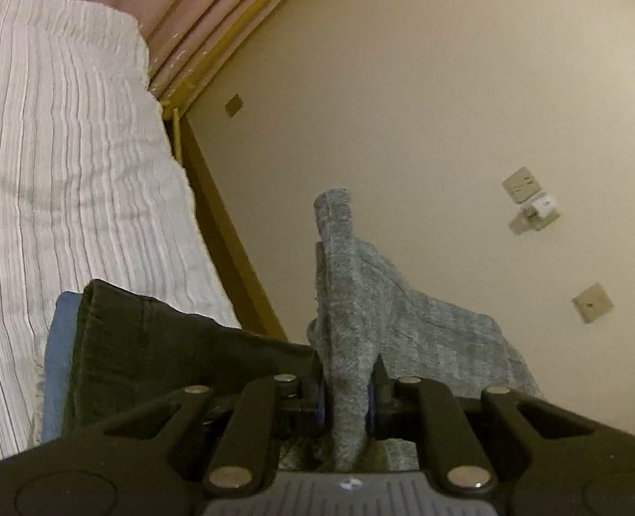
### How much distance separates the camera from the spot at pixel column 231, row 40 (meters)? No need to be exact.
Around 1.53 meters.

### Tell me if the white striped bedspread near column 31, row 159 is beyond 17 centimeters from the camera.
yep

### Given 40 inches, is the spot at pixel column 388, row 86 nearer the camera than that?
nope

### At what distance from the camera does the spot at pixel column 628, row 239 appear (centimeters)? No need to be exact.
Maybe 90 centimeters.

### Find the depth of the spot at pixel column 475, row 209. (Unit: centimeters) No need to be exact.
115 centimeters or so.

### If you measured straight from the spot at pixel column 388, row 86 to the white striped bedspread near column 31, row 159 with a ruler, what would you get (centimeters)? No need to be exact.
Looks like 116 centimeters.

